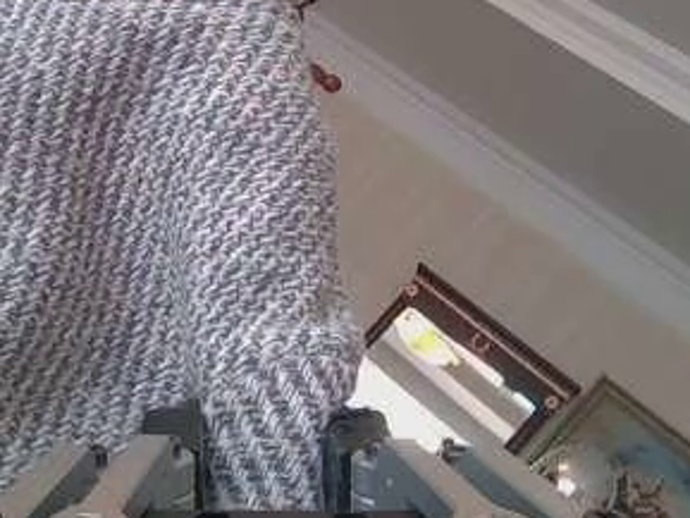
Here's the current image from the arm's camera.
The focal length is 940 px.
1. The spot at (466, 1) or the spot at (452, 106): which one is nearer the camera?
The nearer one is the spot at (466, 1).
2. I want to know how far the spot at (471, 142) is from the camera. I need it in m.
It's 4.01 metres away.
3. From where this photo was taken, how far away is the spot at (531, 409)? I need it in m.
About 3.55 metres from the camera.
